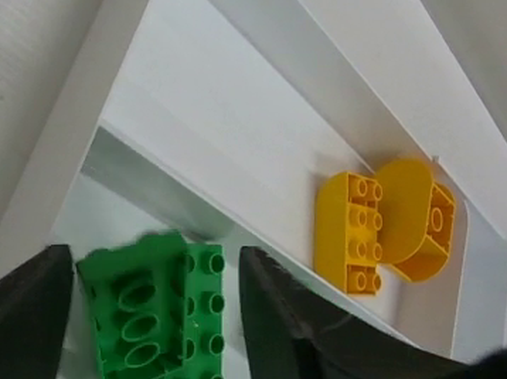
Relative to the gripper, the white tray at pixel (55,153) is on the left.
In this image, the depth of the white tray at pixel (55,153) is roughly 17.2 centimeters.
